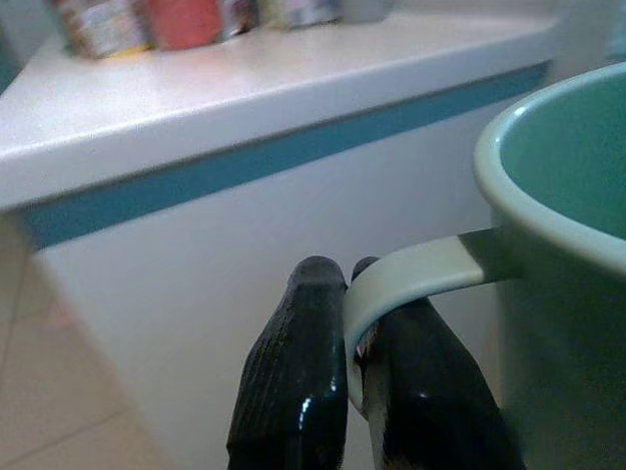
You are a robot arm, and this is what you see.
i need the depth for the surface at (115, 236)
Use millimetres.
354 millimetres
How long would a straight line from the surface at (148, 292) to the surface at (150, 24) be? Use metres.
0.493 metres
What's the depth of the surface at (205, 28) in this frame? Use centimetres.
61.6 centimetres
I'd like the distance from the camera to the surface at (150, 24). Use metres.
0.665 metres
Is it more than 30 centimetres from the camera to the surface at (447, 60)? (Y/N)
Y
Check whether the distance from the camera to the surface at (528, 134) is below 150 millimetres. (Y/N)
Y
